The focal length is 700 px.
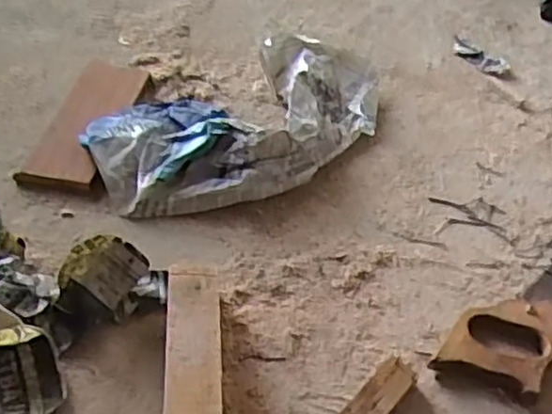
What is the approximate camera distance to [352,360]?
640 mm

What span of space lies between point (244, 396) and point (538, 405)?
0.861ft

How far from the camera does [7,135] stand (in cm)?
79.4

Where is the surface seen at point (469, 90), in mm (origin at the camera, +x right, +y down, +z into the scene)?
(256, -153, 913)

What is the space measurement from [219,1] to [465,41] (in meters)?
0.352

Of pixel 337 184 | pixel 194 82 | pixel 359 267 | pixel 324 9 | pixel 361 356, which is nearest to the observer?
pixel 361 356

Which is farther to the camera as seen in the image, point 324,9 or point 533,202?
point 324,9

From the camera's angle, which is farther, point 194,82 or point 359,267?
point 194,82

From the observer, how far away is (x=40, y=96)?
840mm

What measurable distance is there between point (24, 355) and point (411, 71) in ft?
1.963

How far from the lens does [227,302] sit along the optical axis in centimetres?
66.8

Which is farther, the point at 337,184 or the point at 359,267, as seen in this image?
the point at 337,184

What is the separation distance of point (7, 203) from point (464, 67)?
60.6cm

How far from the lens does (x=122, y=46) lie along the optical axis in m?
0.917

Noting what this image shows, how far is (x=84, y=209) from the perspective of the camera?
2.401ft

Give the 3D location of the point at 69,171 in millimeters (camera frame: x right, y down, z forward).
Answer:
(-219, -37, 748)

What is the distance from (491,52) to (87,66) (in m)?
0.545

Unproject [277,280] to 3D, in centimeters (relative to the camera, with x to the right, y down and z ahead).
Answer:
(0.2, 7.3, 69.2)

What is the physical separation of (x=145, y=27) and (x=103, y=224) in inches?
13.35

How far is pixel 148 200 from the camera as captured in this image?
731 millimetres

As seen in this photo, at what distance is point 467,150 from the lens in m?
0.841

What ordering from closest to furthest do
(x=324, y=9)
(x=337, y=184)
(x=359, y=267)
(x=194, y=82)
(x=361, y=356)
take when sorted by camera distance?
1. (x=361, y=356)
2. (x=359, y=267)
3. (x=337, y=184)
4. (x=194, y=82)
5. (x=324, y=9)

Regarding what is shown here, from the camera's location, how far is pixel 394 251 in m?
0.730
